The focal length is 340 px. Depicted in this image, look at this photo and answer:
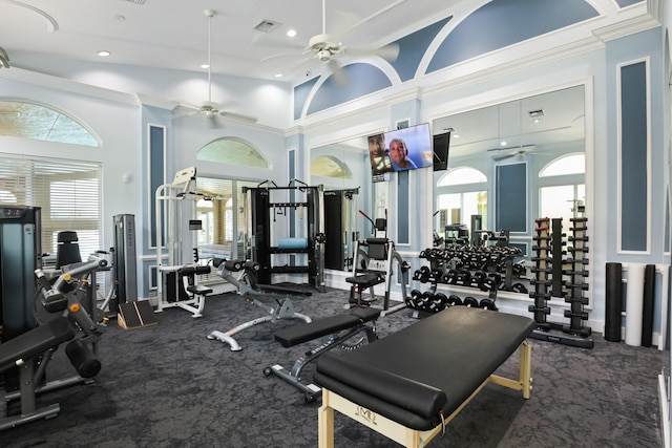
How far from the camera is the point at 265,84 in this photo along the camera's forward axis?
6.84m

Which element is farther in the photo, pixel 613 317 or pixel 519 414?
pixel 613 317

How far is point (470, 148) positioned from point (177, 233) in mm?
4826

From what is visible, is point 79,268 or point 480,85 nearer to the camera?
point 79,268

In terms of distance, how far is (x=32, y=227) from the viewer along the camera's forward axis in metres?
2.62

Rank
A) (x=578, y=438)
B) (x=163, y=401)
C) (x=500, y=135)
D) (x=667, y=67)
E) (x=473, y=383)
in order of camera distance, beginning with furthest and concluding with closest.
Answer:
(x=500, y=135) → (x=667, y=67) → (x=163, y=401) → (x=578, y=438) → (x=473, y=383)

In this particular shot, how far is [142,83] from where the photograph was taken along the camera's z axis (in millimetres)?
5316

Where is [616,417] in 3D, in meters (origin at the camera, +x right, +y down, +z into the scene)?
(1.80, 1.24, 2.17)

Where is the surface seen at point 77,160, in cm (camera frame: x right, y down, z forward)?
(-357, -88, 468)

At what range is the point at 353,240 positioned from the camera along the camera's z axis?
6770 millimetres

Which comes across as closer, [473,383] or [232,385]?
[473,383]

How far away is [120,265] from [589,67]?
6291 mm

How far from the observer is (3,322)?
8.29 feet

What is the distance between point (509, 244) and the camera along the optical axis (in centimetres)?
499

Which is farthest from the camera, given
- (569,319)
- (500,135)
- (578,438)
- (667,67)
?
(500,135)

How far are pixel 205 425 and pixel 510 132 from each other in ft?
16.7

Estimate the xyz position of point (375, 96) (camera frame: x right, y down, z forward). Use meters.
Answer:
(0.67, -2.18, 5.77)

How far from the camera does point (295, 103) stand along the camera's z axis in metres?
7.21

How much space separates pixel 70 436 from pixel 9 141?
4012mm

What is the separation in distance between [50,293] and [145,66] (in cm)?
443

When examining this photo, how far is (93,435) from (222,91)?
5645mm

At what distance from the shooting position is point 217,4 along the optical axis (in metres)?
4.11

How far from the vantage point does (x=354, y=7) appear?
4.60 meters
